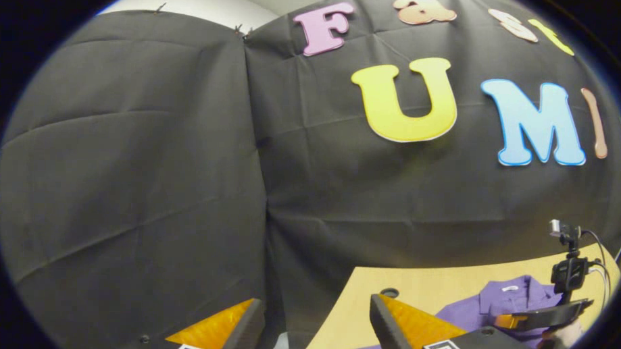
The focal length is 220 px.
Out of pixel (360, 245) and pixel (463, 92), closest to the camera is pixel (463, 92).
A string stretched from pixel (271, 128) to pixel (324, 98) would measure 30.0 cm.
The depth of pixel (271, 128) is 101.7 cm.
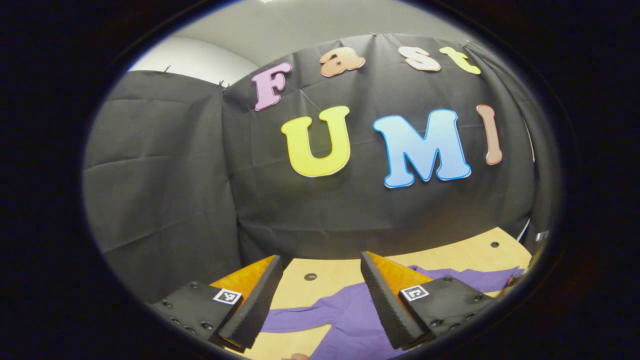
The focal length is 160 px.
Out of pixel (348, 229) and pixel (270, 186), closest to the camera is pixel (348, 229).
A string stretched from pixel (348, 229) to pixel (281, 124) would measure 77.0 cm.
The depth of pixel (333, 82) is 74.1 cm.
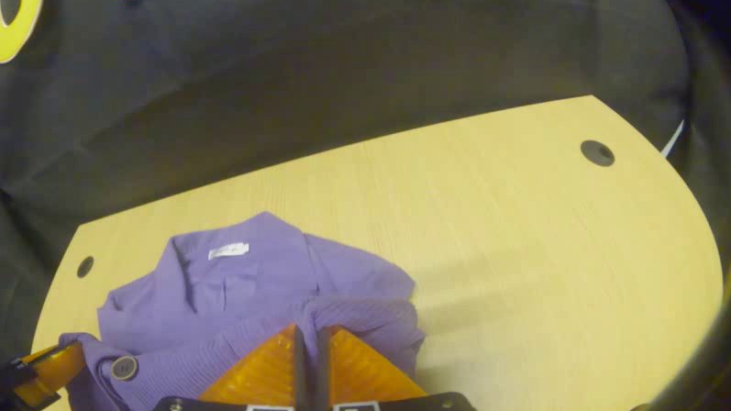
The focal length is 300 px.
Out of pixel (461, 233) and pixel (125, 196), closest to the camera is pixel (461, 233).
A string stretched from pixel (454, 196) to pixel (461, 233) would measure 5.5 cm.
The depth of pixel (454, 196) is 32.3 cm.
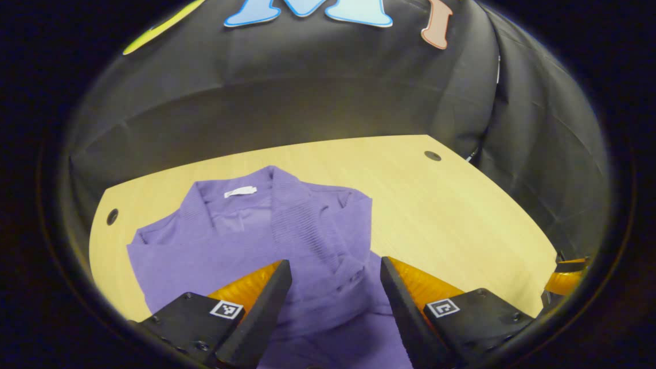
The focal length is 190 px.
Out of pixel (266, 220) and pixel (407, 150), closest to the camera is pixel (266, 220).
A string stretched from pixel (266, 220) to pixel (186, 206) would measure 15.8 cm.
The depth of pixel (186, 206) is 24.1 cm.
